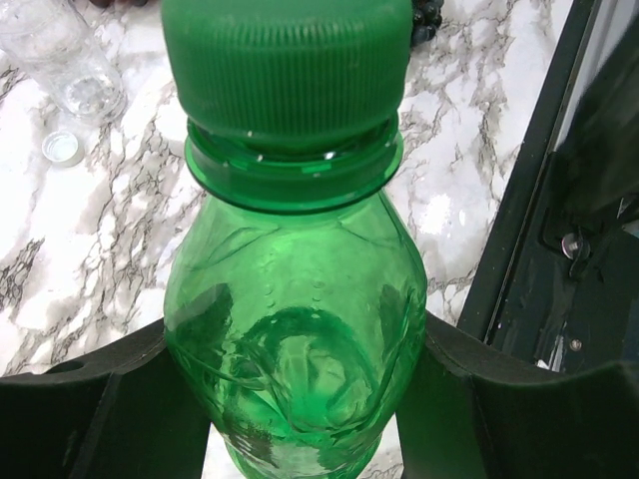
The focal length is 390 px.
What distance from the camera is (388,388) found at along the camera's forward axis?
0.09 meters

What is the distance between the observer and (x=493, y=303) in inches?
15.02

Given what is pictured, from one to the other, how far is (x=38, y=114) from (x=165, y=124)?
120 millimetres

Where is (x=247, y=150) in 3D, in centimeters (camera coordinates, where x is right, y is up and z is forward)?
(-1.2, 1.5, 6.2)

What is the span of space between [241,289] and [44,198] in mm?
373

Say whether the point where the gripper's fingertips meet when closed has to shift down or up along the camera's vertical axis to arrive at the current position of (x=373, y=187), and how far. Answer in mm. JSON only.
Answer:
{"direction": "up", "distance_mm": 29}

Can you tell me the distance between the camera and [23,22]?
0.26 m

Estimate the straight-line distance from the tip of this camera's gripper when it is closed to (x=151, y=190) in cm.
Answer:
27.8

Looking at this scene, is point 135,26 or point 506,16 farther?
point 506,16

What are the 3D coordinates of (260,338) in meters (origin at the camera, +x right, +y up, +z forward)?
(-0.012, -0.019, 0.077)

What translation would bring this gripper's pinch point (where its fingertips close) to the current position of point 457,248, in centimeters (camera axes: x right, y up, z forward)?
(14.1, 1.4, 23.9)

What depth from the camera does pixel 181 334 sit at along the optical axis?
85 mm

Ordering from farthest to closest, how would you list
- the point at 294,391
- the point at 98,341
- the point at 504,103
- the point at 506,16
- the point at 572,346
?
1. the point at 506,16
2. the point at 504,103
3. the point at 572,346
4. the point at 98,341
5. the point at 294,391

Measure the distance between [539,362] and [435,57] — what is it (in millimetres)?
343

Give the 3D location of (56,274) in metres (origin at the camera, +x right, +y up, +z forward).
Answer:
(-0.234, -0.027, 0.341)

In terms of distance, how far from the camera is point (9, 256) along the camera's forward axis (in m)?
0.34

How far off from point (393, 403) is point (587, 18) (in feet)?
1.95

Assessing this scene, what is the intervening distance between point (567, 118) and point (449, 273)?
24.1 cm

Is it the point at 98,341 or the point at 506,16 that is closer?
the point at 98,341

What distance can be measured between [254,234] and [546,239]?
1.339 feet

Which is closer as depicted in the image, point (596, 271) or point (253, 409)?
point (253, 409)

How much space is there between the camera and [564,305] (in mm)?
384

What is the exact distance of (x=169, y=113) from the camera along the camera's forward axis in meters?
0.39

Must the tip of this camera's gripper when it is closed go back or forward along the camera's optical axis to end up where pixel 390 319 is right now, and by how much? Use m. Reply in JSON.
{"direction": "back", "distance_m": 0.067}

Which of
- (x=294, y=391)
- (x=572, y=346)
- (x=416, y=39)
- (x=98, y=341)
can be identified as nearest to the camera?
(x=294, y=391)

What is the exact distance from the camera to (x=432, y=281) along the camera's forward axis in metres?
0.38

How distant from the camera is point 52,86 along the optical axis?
32.3 cm
